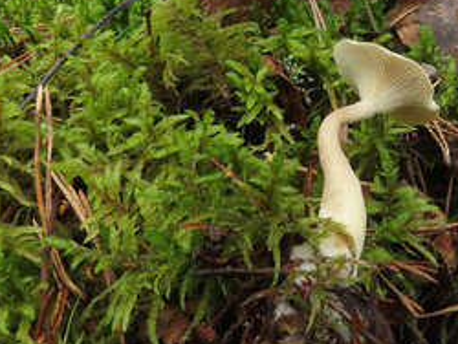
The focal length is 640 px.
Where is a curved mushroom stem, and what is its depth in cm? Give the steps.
Pixel: (341, 185)
Endpoints: (341, 108), (343, 255)
Size in pixels = √((343 - 341)² + (255 - 108)²) = 147 px
Physical size ≈ 4.1 cm
Depth = focal length · physical size / size in pixels = 640 · 4.1 / 147 = 17.9 cm
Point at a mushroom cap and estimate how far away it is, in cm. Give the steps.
Pixel: (387, 81)
Endpoints: (336, 46), (436, 116)
Size in pixels = √((436 - 336)² + (116 - 46)²) = 122 px
Physical size ≈ 3.6 cm
Depth = focal length · physical size / size in pixels = 640 · 3.6 / 122 = 18.9 cm
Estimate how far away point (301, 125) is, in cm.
21.7
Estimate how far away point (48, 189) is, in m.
0.188
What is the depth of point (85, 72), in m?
0.215
